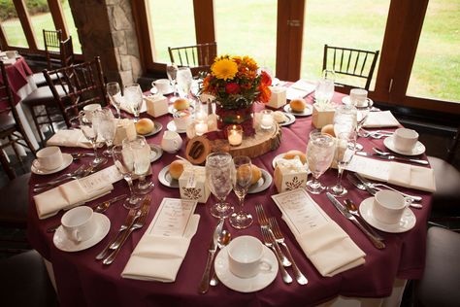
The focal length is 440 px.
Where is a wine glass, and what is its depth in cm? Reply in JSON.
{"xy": [242, 190], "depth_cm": 103.6}
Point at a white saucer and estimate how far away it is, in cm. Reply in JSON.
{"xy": [245, 282], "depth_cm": 87.8}
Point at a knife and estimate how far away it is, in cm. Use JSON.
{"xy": [210, 258], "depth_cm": 93.4}
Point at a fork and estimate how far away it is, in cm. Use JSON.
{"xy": [131, 229], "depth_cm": 101.8}
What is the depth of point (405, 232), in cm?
99.0
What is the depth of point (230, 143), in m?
1.288
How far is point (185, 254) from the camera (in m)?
0.946
